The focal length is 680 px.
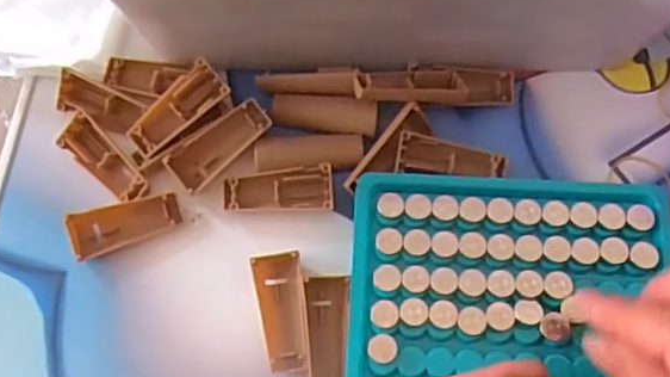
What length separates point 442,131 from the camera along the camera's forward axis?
31.8 cm

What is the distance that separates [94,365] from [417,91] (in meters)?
0.184

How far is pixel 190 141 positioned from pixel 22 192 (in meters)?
0.082

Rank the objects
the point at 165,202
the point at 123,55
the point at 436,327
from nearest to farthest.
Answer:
the point at 436,327 → the point at 165,202 → the point at 123,55

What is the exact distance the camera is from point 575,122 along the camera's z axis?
320mm

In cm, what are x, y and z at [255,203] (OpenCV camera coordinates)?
(-3.6, 0.7, 30.6)

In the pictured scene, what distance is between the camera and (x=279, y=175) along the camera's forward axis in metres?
0.306

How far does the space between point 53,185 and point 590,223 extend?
23.8 cm

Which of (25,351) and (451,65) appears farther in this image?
(451,65)

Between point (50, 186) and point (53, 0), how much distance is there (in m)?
0.100

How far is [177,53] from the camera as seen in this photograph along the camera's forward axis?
31.4cm

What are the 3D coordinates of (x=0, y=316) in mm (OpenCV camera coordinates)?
(-145, 56, 295)

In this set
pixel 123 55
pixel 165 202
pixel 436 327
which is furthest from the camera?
pixel 123 55

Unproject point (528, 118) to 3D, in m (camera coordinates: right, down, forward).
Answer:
(0.092, -0.033, 0.320)

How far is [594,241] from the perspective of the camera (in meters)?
0.279

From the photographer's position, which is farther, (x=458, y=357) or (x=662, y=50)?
(x=662, y=50)

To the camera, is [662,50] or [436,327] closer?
[436,327]

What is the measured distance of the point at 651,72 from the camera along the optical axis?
0.328m

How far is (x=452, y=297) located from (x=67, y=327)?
6.50 inches

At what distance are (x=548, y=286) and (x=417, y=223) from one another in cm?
5.9

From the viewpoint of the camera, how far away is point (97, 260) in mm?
302

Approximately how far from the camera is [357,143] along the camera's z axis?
1.022 ft

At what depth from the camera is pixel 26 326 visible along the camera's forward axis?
294 mm
